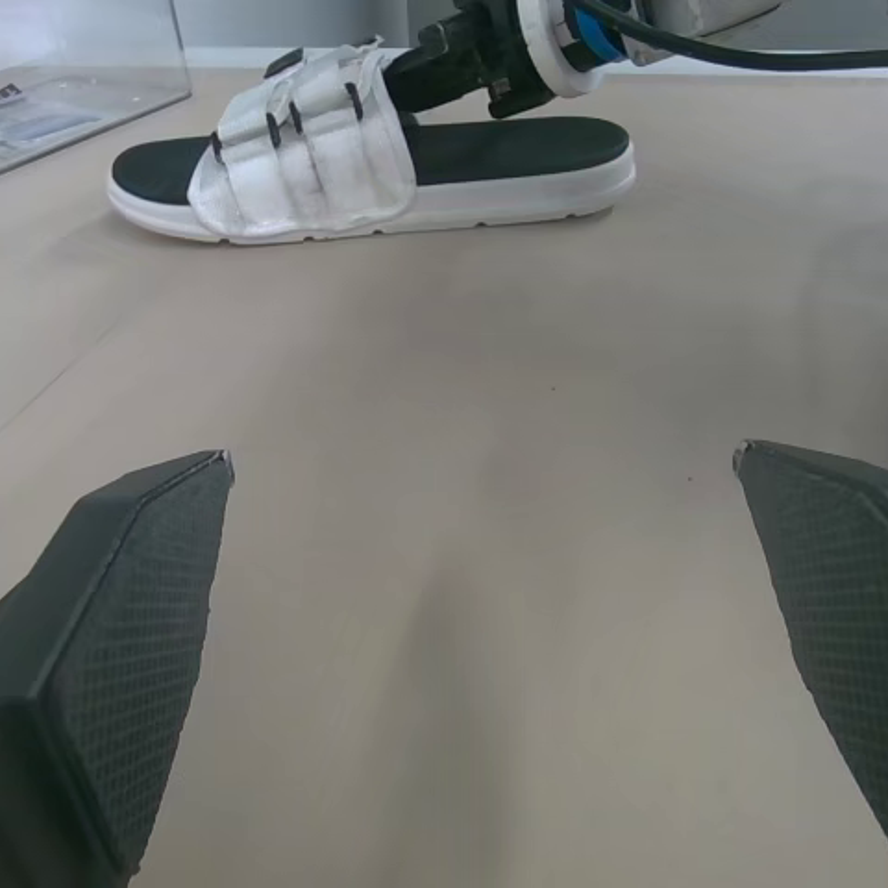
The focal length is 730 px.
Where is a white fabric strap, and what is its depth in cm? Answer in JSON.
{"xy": [313, 158], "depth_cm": 33.1}
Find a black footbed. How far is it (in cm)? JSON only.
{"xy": [589, 148], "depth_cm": 36.4}
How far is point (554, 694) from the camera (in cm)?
16.4
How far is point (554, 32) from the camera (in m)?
0.307
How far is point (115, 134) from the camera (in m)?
0.586
